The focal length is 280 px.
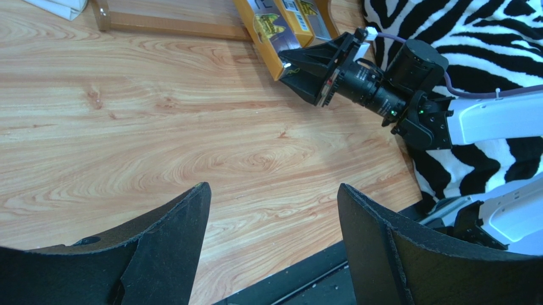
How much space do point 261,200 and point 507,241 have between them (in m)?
0.40

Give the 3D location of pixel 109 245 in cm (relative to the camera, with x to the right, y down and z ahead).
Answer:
(-4.0, 2.2, 6.6)

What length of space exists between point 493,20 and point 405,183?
15.32 inches

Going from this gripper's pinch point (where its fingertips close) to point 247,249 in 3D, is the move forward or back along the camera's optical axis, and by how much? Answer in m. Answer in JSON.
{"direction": "forward", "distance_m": 0.228}

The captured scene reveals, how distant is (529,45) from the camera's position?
57.5 cm

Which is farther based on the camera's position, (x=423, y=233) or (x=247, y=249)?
(x=247, y=249)

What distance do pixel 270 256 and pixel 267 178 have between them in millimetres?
115

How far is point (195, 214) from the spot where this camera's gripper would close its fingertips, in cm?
4.6

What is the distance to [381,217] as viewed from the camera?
0.10 m

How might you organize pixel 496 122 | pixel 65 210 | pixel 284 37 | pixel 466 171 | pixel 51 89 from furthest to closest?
1. pixel 466 171
2. pixel 284 37
3. pixel 496 122
4. pixel 51 89
5. pixel 65 210

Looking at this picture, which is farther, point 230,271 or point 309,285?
point 309,285

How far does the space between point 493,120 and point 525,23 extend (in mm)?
395

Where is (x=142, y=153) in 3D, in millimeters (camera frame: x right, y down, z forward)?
(-170, -3, 350)

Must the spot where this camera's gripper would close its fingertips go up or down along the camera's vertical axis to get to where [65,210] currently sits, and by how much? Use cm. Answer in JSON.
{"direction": "down", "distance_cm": 4.0}

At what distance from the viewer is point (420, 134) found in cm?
40.6

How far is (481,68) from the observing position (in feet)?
1.86

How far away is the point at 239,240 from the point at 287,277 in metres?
0.09

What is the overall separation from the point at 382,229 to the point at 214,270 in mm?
303

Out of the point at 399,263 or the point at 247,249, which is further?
the point at 247,249

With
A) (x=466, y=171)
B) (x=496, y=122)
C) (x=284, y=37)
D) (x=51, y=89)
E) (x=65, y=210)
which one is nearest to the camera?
(x=65, y=210)

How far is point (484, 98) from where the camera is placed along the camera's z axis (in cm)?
37.1

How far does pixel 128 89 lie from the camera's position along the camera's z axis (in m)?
0.37

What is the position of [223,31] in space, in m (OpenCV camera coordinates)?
(-0.092, -0.219, 0.482)

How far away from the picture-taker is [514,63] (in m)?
0.55

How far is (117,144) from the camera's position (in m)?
0.34

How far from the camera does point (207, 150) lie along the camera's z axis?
399mm

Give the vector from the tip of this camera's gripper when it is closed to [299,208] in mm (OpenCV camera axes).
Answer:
(40, 68, 299)
